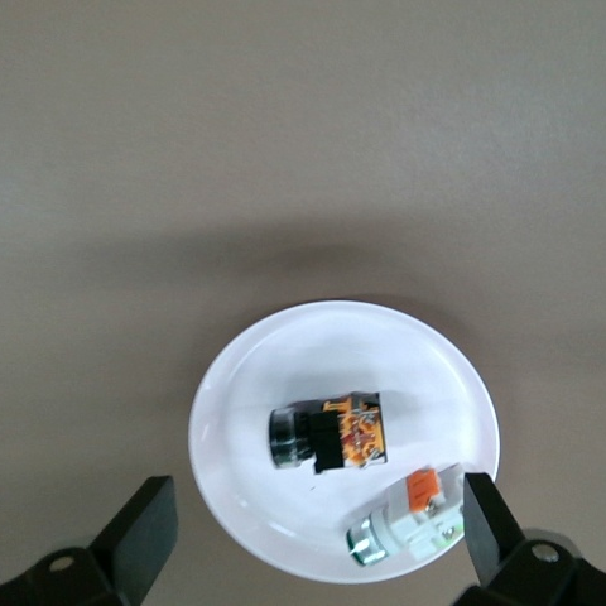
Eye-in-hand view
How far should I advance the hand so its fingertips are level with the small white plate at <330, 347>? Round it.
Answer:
Still 13 centimeters.
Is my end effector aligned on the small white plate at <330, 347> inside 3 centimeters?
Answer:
Yes.
